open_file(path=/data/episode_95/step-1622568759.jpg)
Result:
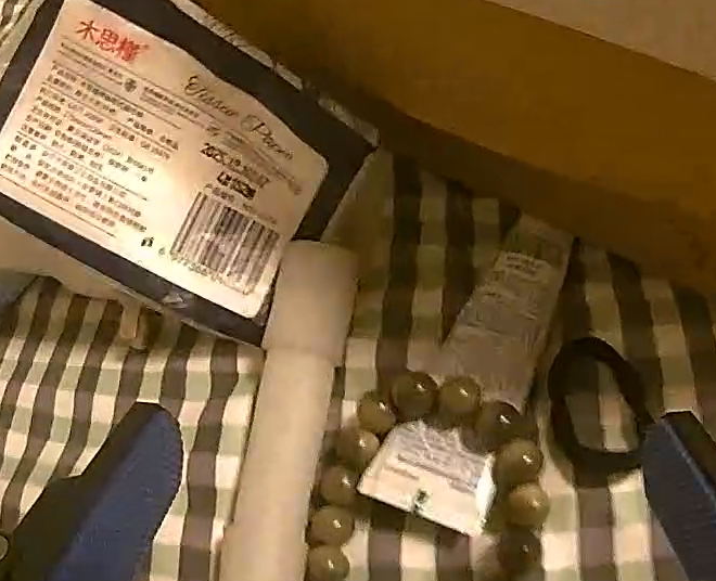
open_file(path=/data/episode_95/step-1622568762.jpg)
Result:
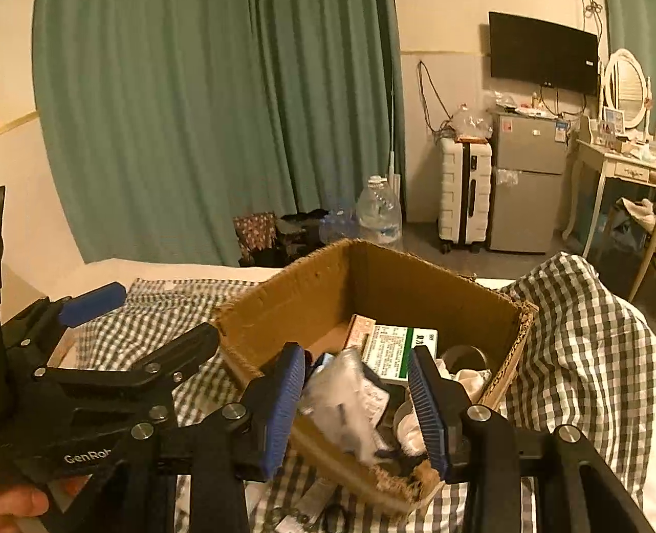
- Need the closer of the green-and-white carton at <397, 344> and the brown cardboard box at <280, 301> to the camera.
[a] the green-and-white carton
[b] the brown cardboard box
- a
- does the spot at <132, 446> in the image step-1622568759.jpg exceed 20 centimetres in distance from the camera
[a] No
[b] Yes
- a
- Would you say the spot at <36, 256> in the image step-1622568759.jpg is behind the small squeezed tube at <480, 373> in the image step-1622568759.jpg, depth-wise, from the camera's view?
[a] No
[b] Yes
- b
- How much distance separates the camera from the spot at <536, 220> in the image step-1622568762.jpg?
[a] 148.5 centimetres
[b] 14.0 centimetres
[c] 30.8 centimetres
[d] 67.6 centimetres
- a
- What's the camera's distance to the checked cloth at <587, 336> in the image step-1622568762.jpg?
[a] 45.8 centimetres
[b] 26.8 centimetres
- b
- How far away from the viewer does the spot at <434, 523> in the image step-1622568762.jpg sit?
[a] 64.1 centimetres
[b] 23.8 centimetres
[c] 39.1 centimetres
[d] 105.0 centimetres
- b
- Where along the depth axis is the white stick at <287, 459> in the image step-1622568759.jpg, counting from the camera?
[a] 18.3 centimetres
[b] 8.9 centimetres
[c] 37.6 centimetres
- a
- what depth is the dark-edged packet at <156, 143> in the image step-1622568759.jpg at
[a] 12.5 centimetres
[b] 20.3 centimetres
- b
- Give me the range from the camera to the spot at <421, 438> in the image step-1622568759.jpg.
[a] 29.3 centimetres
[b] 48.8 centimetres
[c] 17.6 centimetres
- c
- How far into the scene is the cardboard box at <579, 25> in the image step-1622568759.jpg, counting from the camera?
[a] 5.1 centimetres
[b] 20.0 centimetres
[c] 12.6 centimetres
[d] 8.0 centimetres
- c
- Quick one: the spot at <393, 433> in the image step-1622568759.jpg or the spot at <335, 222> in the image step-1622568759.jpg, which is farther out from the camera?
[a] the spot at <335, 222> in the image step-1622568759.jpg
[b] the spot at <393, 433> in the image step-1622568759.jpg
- a
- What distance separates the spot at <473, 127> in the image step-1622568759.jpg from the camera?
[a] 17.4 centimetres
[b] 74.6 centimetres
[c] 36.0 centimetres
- a
